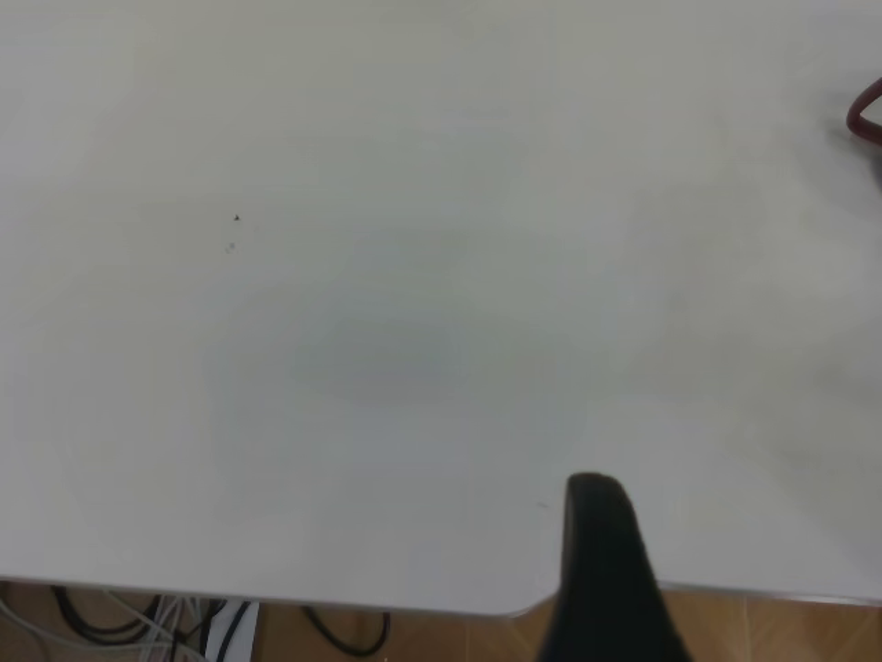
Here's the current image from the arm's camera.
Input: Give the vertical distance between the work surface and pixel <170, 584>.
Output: 0.0 centimeters.
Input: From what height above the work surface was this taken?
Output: 47.1 centimeters.
